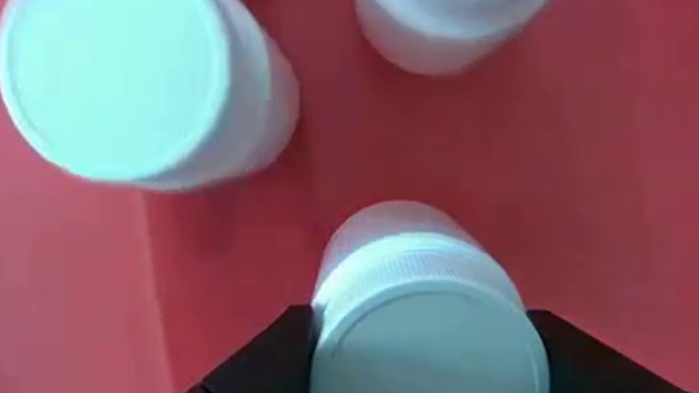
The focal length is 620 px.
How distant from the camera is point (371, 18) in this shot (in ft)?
0.444

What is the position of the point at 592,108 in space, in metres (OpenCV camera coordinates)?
(0.065, -0.024, 0.165)

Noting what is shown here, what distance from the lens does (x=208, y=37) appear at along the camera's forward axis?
97 millimetres

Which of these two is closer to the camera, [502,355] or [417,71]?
[502,355]

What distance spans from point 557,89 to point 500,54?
0.018 m

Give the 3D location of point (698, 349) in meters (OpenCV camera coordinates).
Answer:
(0.097, 0.043, 0.167)

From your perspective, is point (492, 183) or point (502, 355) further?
point (492, 183)

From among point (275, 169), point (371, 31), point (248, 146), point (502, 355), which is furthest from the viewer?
point (275, 169)

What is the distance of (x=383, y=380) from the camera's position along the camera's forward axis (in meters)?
0.086

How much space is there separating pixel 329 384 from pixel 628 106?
0.399ft

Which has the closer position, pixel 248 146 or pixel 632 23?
pixel 248 146

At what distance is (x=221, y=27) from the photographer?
0.322 feet

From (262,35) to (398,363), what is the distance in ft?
0.218

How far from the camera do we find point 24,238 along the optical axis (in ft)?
0.563

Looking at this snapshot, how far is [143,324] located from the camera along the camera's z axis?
0.172 meters

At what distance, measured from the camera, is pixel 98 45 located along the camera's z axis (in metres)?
0.097

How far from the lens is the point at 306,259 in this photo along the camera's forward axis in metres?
0.169

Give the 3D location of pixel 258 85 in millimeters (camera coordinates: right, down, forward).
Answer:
(-16, -20, 112)

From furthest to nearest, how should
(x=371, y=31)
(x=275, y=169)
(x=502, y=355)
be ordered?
(x=275, y=169) > (x=371, y=31) > (x=502, y=355)

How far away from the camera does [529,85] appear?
0.165 metres

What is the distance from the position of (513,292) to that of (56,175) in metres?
0.132
